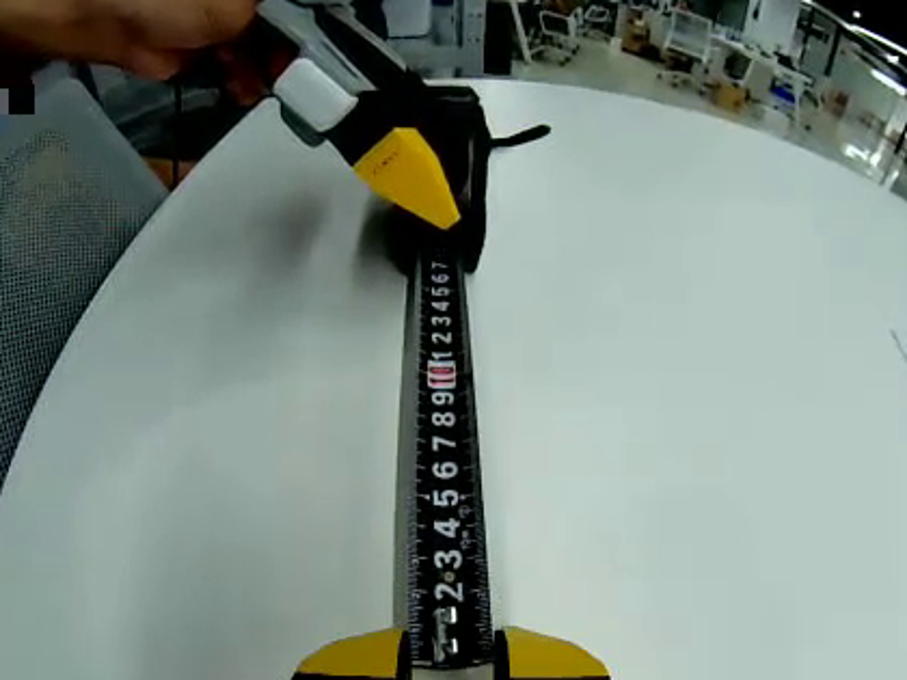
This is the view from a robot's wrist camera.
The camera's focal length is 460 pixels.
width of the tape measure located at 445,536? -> About 0.9 inches.
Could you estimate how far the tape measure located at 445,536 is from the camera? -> About 5.0 inches.
